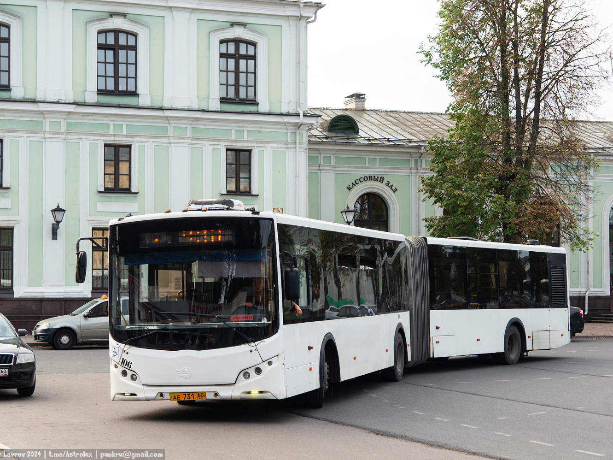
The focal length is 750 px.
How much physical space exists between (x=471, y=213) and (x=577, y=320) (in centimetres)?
526

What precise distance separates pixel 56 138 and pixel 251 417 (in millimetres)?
18566

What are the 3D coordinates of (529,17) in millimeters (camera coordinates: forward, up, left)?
(27181, 7772, -8168)

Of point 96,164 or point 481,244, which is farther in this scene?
point 96,164

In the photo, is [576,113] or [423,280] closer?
[423,280]

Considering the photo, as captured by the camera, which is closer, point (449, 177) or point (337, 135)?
point (449, 177)

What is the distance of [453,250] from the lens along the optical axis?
1674cm

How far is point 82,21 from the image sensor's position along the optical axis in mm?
26509

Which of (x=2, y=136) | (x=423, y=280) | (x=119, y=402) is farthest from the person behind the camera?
(x=2, y=136)

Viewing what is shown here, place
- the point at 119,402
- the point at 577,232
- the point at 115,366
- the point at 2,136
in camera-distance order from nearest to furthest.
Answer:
the point at 115,366 → the point at 119,402 → the point at 2,136 → the point at 577,232

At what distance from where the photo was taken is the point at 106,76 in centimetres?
2689

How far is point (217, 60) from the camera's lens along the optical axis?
1090 inches

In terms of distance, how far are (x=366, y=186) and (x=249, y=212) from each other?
22.7m

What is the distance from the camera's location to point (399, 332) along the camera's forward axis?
14.7 m

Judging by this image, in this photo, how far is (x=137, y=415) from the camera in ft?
34.5

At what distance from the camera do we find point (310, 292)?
10.9 metres

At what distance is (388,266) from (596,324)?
22.0 meters

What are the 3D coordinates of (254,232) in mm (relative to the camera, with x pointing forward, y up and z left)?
(9722, -27, 671)

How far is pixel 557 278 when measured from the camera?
63.7ft

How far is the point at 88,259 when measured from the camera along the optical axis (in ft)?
86.7

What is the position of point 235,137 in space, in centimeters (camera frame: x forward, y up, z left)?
(2779, 345, 265)

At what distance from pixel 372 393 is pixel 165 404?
11.7ft

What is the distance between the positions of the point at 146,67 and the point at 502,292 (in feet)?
52.0
